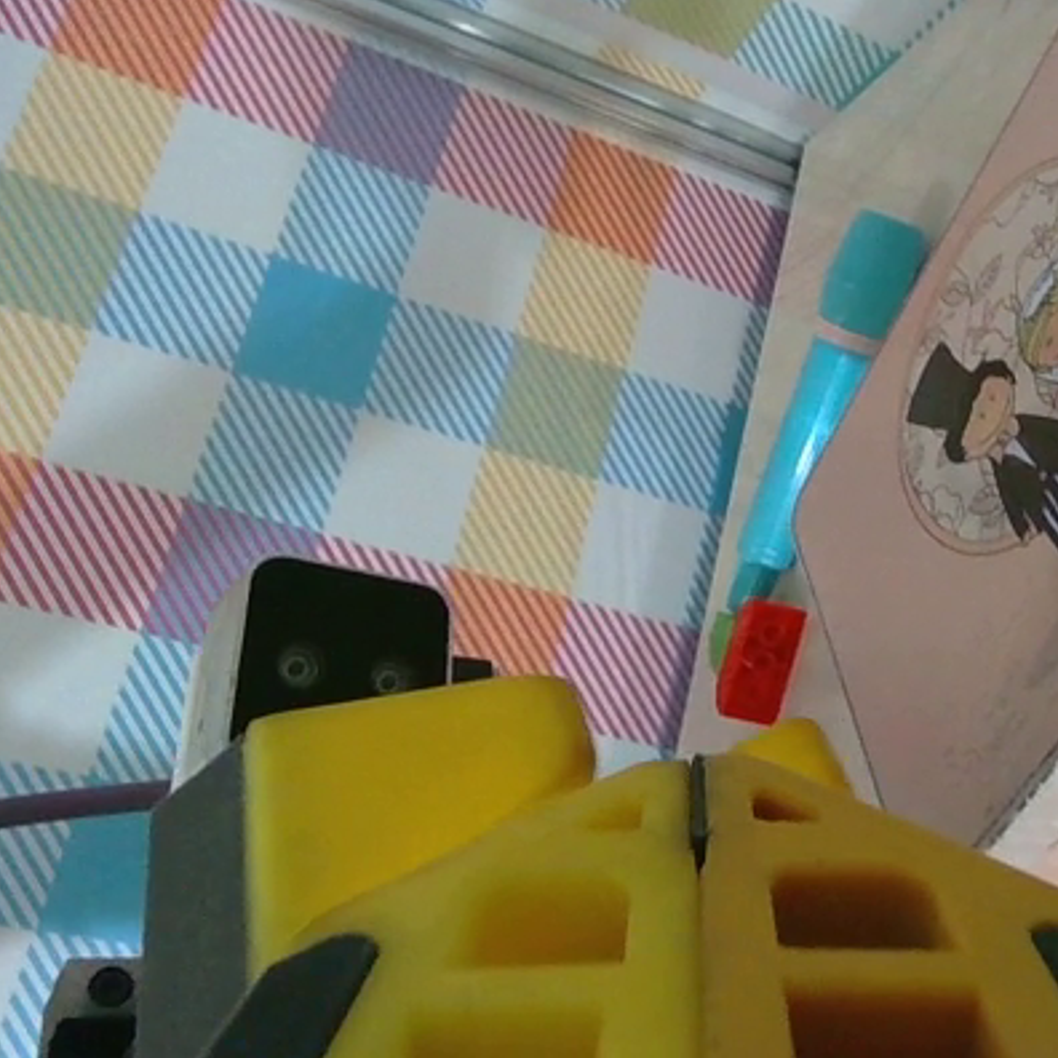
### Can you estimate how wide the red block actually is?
3.6 cm

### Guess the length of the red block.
6.3 cm

